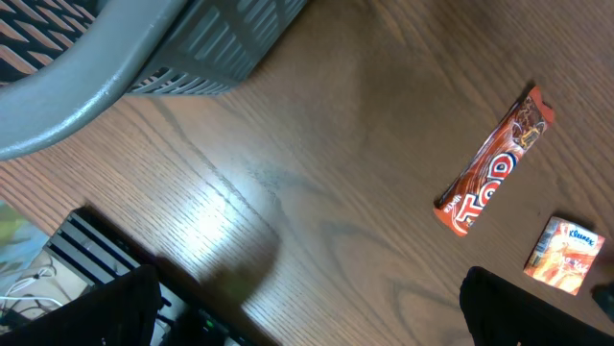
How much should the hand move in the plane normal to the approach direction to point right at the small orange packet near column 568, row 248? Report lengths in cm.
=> 29.6 centimetres right and 16.0 centimetres down
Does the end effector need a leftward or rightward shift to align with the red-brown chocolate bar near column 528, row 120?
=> Right
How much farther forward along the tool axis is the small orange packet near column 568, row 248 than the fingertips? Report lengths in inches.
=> About 8.2 inches
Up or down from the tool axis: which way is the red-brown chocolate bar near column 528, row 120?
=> Down
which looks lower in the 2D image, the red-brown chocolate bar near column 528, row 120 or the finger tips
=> The finger tips
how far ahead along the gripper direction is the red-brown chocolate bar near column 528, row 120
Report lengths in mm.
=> About 270 millimetres
